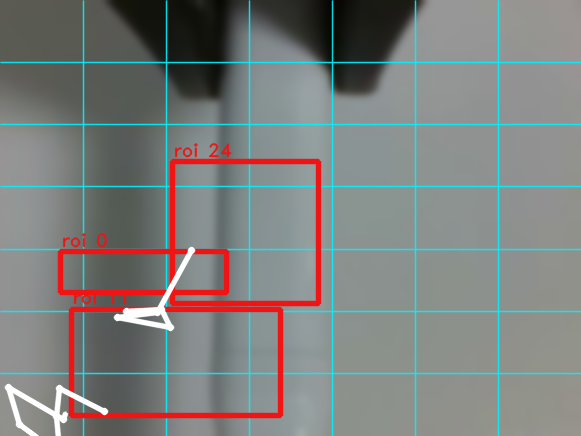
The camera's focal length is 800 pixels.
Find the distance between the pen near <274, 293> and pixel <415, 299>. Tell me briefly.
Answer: The actual distance between the pen near <274, 293> and pixel <415, 299> is close to 7.1 cm.
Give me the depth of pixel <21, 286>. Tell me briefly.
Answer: Pixel <21, 286> sits 16.5 cm from the camera.
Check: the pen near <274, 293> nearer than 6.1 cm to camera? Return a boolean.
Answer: false
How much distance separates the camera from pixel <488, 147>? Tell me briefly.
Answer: Pixel <488, 147> sits 17.4 cm from the camera.
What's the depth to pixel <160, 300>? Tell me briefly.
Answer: In camera coordinates, pixel <160, 300> has a depth of 16.4 cm.
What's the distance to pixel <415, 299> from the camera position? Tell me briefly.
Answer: Relative to the camera, pixel <415, 299> sits at a depth of 16.4 cm.
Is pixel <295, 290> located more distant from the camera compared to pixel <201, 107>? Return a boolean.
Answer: false
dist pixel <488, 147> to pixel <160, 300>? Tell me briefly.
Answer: The estimated distance from pixel <160, 300> to pixel <488, 147> is 7.7 cm.
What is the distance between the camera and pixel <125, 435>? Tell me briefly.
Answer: Pixel <125, 435> sits 15.7 cm from the camera.
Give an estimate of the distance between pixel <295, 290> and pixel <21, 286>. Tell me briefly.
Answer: The distance from pixel <295, 290> to pixel <21, 286> is 8.5 cm.
